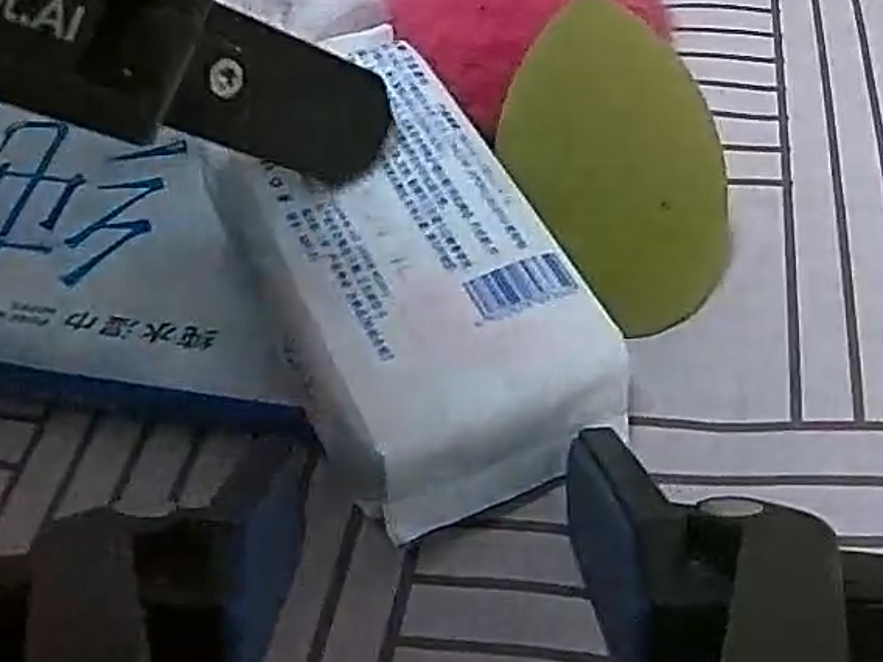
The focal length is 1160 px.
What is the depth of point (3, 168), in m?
0.222
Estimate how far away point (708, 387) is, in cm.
18.2
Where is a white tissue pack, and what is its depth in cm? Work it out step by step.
Position in the image: (434, 277)
Edges: (297, 365), (527, 203)
Size in pixels = sqrt((527 - 297)^2 + (365 - 203)^2) = 281 px
True size: about 4.4 cm
Distance = focal length * true size / size in pixels = 1160 * 4.4 / 281 = 18.2 cm
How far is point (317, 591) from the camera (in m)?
0.161
